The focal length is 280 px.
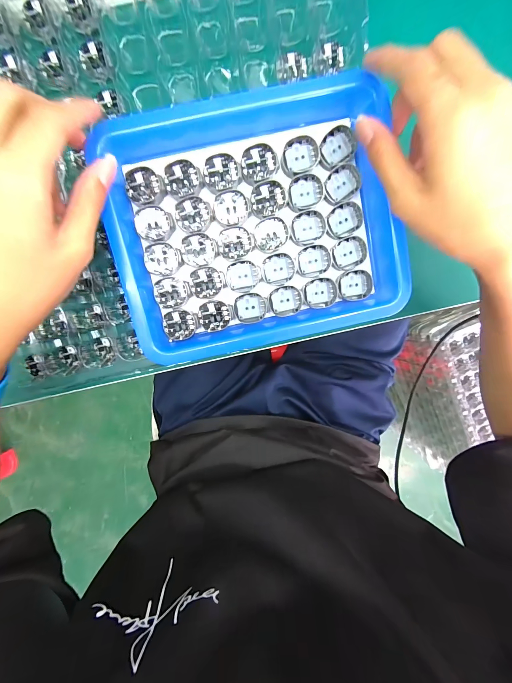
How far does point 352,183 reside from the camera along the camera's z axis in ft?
0.72

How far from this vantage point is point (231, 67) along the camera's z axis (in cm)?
23.1

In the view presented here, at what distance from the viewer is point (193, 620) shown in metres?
0.20

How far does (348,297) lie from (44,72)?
0.30 meters

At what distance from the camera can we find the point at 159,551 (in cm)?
26.1

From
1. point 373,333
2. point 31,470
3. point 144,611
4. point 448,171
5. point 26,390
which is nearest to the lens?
point 448,171

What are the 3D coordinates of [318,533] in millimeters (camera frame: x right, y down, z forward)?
(54, 165, 238)

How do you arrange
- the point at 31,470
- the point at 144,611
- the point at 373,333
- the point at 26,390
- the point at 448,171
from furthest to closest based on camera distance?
the point at 31,470 → the point at 373,333 → the point at 26,390 → the point at 144,611 → the point at 448,171

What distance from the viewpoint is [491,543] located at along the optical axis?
208 mm

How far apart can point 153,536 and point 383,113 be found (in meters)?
0.41

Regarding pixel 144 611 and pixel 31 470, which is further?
pixel 31 470

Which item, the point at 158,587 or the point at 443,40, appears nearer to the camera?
the point at 443,40

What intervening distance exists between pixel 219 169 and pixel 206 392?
11.11 inches

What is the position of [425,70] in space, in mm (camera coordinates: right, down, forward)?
(96, -152, 156)

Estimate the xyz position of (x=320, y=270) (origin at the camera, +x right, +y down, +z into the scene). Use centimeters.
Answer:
(5.3, -5.9, 23.1)

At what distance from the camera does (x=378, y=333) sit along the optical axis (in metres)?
0.36

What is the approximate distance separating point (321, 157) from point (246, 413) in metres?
0.31

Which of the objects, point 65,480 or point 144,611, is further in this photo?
point 65,480

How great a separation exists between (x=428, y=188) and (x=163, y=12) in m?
0.23

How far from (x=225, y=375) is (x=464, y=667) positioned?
33.1 cm

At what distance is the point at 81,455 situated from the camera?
3.238 ft

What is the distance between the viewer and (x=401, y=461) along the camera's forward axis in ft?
3.38

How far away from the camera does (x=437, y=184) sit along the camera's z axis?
0.17 meters
